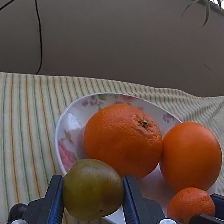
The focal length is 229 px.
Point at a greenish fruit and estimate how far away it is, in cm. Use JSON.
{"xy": [93, 190], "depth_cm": 10.0}
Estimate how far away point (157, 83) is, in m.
0.634
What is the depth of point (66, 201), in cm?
10.5
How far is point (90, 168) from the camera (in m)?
0.108
